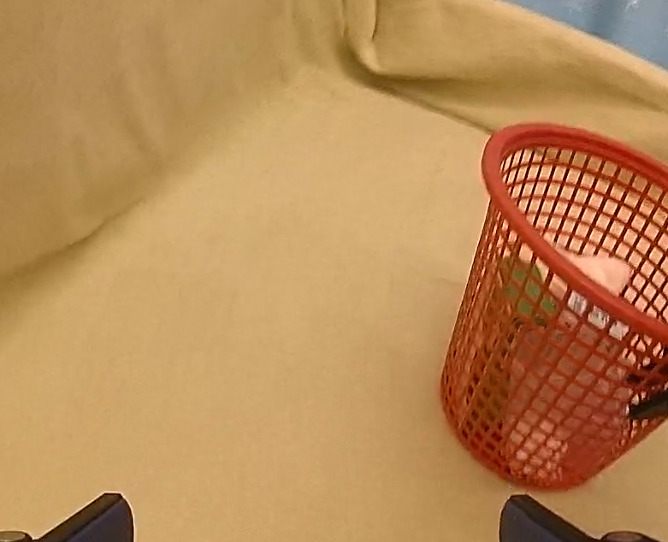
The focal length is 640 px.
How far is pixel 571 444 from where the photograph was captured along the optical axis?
0.366 metres

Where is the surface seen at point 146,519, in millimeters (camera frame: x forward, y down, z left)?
(360, 151, 116)

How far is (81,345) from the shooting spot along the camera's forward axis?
450 millimetres

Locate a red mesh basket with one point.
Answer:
(582, 319)

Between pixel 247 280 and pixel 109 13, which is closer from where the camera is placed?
pixel 109 13

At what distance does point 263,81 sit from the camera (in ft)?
2.280

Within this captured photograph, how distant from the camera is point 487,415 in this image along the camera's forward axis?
38.9 centimetres

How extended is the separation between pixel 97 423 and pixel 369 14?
635mm

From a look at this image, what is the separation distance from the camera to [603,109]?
75.7cm

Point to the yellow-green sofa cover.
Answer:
(163, 285)

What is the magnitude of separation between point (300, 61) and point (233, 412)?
1.646 ft

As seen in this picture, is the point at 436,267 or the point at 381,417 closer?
the point at 381,417

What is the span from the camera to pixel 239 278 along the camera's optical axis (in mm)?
528

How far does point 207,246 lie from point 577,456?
0.347 m

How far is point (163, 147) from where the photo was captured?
548mm

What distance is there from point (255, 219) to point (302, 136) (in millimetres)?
162

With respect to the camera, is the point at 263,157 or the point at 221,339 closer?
the point at 221,339

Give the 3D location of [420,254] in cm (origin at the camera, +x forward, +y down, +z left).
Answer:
(59.0, -1.6, -8.0)

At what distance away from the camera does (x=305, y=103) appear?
0.765 m
